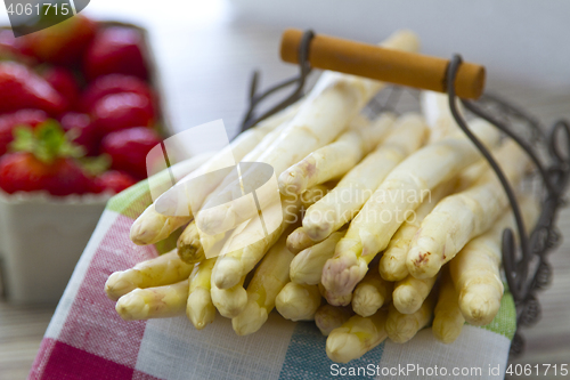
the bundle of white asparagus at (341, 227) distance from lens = 40.2cm.
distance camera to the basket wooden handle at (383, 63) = 47.2cm.
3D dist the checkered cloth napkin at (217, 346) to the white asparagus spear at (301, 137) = 11.7cm.
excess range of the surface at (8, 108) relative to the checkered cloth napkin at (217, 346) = 19.8cm.
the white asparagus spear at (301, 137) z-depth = 43.5cm.
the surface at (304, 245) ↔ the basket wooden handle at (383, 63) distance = 14.1cm.
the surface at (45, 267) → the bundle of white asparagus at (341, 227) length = 21.1cm.
